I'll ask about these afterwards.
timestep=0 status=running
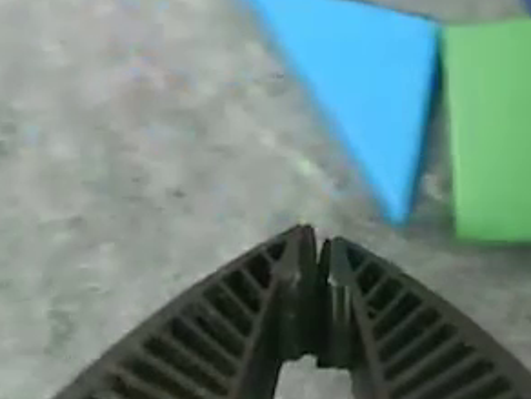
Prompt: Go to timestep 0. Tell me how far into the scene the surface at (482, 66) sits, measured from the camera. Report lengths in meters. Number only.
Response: 0.13

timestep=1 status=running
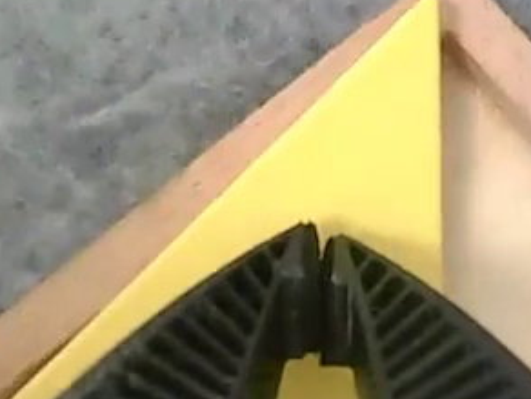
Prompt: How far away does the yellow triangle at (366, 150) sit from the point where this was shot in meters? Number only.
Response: 0.13

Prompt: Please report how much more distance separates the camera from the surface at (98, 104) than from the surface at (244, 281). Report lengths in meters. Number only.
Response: 0.03

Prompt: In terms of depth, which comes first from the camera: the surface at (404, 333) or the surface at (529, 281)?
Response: surface at (404, 333)

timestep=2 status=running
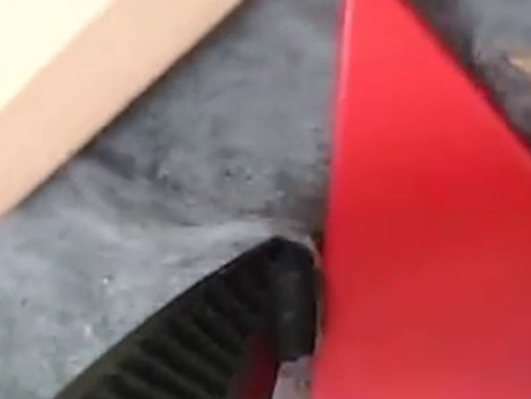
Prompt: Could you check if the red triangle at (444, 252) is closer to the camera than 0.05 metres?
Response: Nope.

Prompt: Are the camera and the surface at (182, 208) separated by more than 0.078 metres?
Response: Yep.

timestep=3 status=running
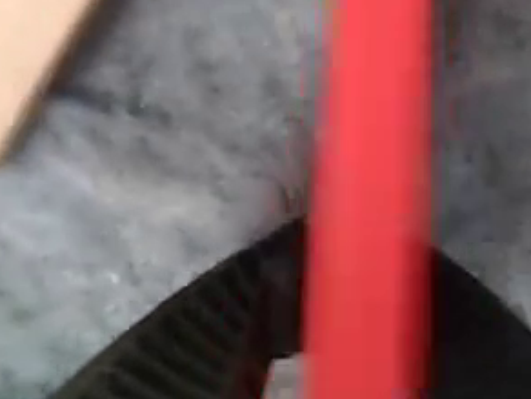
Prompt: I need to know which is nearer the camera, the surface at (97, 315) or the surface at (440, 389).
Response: surface at (440, 389)

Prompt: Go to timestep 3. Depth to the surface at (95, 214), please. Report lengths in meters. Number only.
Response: 0.12

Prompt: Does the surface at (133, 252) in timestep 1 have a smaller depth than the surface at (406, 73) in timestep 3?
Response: Nope.

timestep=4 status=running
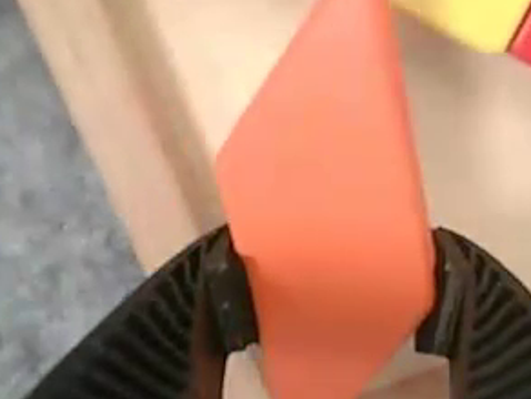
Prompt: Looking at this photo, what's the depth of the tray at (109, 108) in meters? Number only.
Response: 0.13

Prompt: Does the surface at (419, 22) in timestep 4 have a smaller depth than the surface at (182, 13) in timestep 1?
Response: Yep.

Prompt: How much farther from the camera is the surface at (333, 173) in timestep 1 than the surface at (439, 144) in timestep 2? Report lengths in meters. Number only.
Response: 0.03

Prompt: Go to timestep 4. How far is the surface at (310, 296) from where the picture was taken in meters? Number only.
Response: 0.12

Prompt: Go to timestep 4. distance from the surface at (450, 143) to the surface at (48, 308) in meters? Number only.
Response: 0.07

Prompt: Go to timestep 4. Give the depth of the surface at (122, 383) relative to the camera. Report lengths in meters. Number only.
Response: 0.10

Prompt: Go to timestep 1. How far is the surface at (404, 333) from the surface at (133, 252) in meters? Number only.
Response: 0.05

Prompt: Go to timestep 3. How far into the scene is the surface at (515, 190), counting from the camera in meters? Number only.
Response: 0.11

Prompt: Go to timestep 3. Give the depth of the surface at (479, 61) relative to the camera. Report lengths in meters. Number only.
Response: 0.10

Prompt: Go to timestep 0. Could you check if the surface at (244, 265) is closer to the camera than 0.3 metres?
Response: Yep.

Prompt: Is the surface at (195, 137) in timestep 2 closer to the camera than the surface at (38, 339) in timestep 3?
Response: Yep.

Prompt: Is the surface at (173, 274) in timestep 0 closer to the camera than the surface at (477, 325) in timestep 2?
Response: Nope.

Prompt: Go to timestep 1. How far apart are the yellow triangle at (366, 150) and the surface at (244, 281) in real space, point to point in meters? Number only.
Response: 0.03

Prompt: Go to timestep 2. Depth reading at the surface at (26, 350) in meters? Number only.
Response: 0.14

